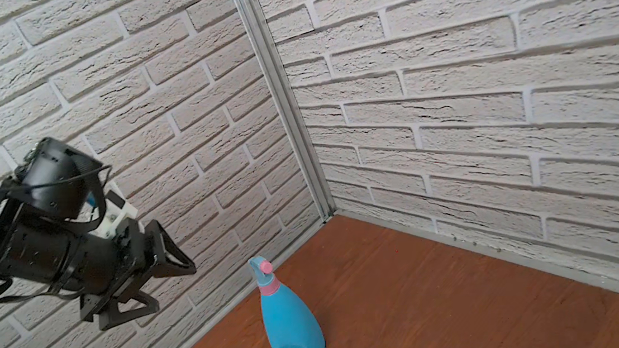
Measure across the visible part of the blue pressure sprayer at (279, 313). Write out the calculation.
Real size ≈ 6.8 cm
Opposite edges: (263, 320), (304, 303)
Apparent size = sqrt((304 - 263)^2 + (320 - 303)^2) = 44 px
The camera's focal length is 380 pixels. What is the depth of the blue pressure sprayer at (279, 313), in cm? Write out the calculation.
Depth = focal length * real size / apparent size = 380 * 6.8 / 44 = 58.7 cm
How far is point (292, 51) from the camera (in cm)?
78.2
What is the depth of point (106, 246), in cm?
39.3
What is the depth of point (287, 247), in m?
0.949
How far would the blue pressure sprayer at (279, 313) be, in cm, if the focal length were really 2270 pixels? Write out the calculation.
Depth = focal length * real size / apparent size = 2270 * 6.8 / 44 = 350.8 cm
